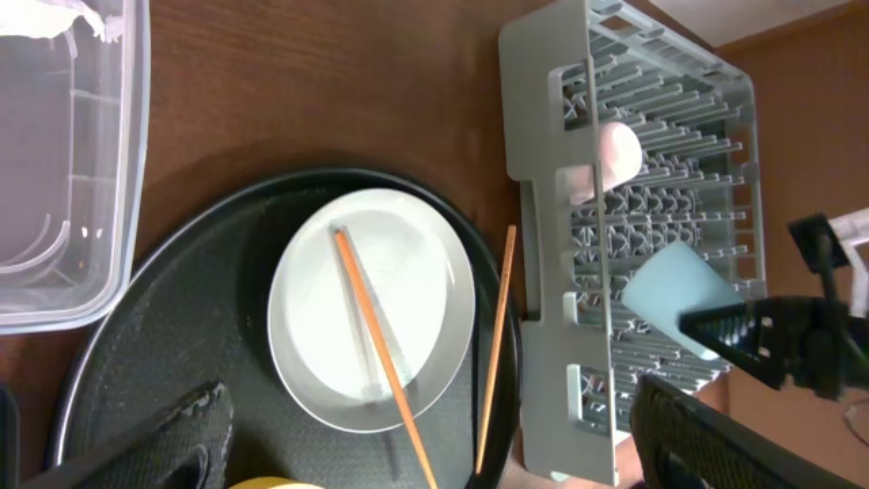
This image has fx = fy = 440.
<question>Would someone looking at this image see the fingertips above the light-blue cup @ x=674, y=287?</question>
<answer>No.</answer>
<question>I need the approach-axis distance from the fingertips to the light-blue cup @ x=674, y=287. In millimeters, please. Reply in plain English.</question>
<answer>Looking down the gripper's axis, the fingertips are behind the light-blue cup @ x=674, y=287 by 239 millimeters.</answer>
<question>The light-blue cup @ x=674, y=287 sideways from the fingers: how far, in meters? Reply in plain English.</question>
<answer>The TCP must translate sideways to align with the light-blue cup @ x=674, y=287, by 0.196 meters to the right.</answer>
